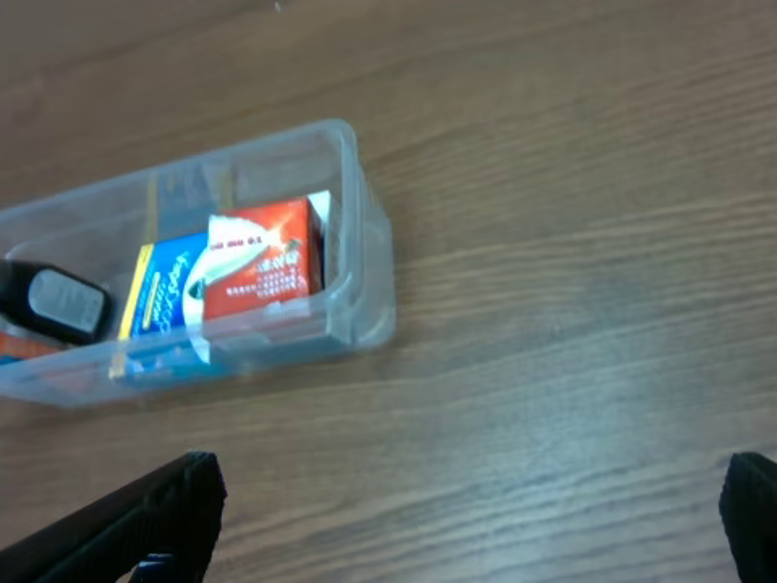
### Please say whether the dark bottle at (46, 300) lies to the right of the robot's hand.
No

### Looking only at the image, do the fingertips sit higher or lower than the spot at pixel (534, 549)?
Higher

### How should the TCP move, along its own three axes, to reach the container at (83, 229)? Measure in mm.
295 millimeters left / 53 millimeters down / 309 millimeters forward

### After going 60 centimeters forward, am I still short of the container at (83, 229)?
No

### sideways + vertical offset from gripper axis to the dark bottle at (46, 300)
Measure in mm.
313 millimeters left / 97 millimeters down

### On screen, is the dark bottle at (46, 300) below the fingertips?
No

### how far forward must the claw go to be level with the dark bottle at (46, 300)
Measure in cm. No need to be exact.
Around 27 centimeters

